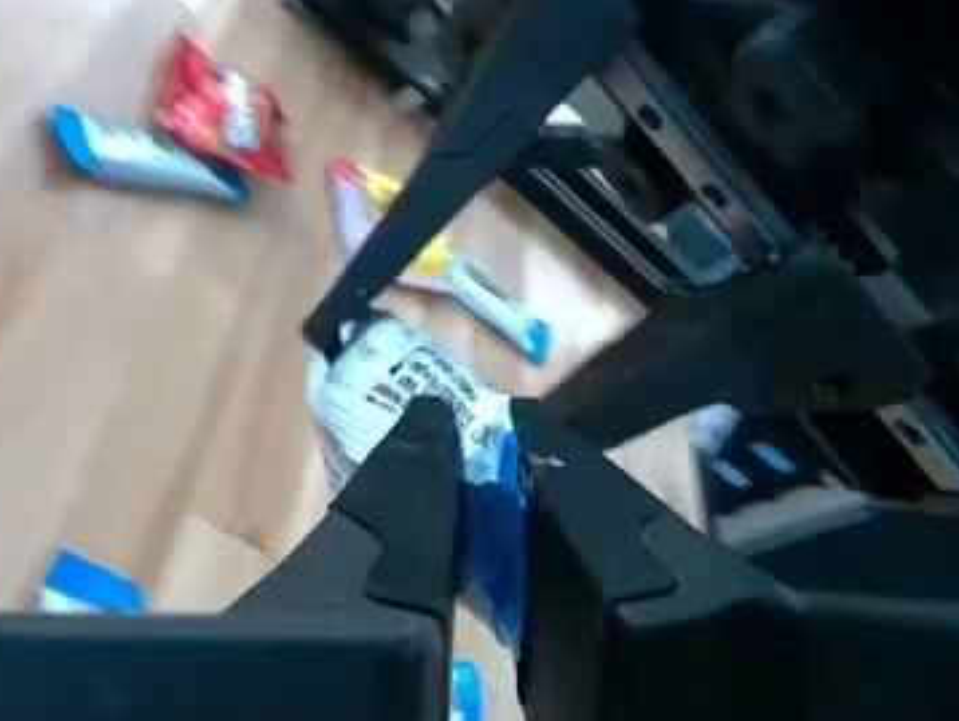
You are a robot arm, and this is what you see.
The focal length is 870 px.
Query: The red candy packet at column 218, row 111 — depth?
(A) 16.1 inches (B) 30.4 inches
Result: (A) 16.1 inches
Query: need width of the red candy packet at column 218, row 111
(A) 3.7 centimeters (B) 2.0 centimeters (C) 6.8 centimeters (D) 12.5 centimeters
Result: (C) 6.8 centimeters
